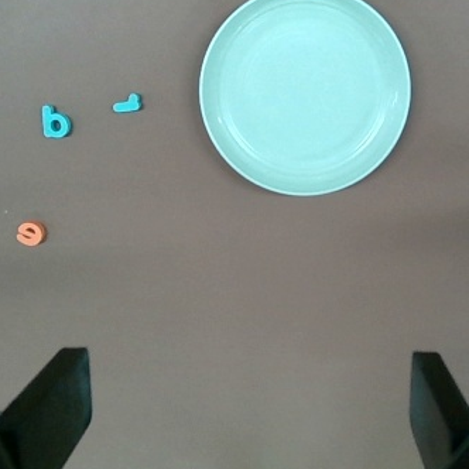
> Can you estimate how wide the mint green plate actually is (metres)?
0.198
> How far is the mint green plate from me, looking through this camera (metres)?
0.531
